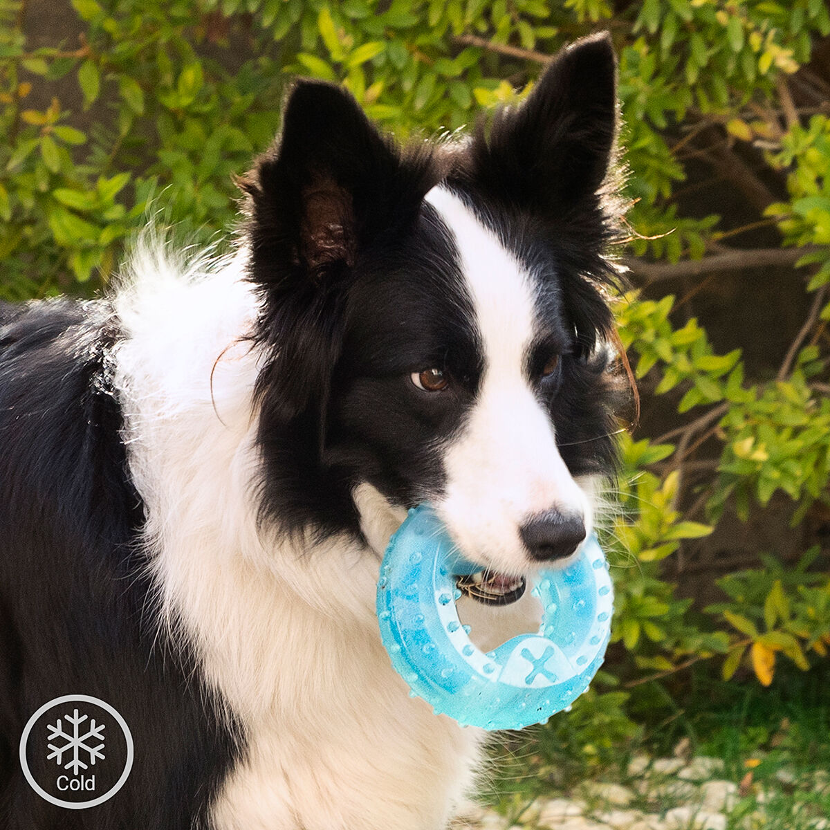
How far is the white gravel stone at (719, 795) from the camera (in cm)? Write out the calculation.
Edge pixels: (701, 795), (737, 795)
Real size ≈ 12.0 cm
Apparent size = 737 − 701 = 36 px
Focal length ≈ 1070 px
Distance from the camera = focal length × real size ÷ apparent size = 1070 × 12.0 ÷ 36 = 356.7 cm
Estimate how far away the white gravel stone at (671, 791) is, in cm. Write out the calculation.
Edge pixels: (637, 795), (700, 791)
Real size ≈ 21.2 cm
Apparent size = √((700 − 637)² + (795 − 791)²) = 63 px
Distance from the camera = focal length × real size ÷ apparent size = 1070 × 21.2 ÷ 63 = 360.1 cm
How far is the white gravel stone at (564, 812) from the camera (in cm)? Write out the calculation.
Edge pixels: (537, 821), (586, 821)
Real size ≈ 16.1 cm
Apparent size = 586 − 537 = 49 px
Distance from the camera = focal length × real size ÷ apparent size = 1070 × 16.1 ÷ 49 = 351.6 cm
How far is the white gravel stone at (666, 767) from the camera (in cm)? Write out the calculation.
Edge pixels: (651, 766), (685, 764)
Real size ≈ 12.0 cm
Apparent size = √((685 − 651)² + (766 − 764)²) = 34 px
Distance from the camera = focal length × real size ÷ apparent size = 1070 × 12.0 ÷ 34 = 377.6 cm
